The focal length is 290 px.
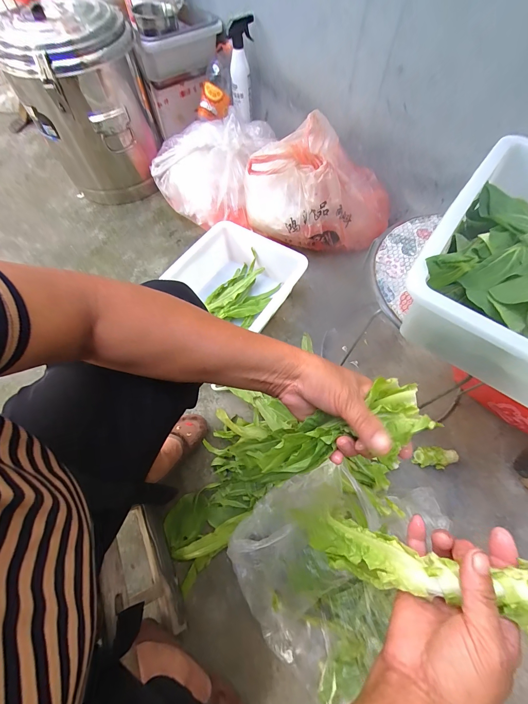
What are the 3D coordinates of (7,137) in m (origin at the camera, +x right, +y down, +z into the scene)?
(-0.955, -0.799, 1.093)

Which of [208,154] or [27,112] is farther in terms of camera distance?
[27,112]

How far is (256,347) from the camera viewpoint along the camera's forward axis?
0.287 m

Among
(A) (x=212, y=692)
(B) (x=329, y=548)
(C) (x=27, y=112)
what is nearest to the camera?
(B) (x=329, y=548)

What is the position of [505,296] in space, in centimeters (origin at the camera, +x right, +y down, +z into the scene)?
(25.8, -6.0, 31.4)

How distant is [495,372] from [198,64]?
1068 mm

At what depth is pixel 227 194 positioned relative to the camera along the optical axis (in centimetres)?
80.9

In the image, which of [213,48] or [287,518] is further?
[213,48]

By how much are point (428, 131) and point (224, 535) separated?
3.281ft

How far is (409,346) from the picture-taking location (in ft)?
2.427

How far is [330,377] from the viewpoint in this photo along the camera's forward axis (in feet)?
0.899

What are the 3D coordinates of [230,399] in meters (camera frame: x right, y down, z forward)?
(-0.079, 0.112, 0.687)

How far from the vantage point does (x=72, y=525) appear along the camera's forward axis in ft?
0.740

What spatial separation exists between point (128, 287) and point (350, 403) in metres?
0.227

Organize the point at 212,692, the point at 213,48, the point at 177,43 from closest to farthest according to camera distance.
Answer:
the point at 212,692 → the point at 177,43 → the point at 213,48

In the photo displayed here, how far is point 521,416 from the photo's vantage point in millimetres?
584

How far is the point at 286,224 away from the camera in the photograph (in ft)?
2.511

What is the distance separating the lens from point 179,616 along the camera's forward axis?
20.25 inches

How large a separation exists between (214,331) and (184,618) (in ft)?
1.793

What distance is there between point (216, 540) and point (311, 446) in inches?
14.60

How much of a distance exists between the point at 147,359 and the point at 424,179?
846 millimetres

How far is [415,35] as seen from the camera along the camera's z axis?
2.072ft
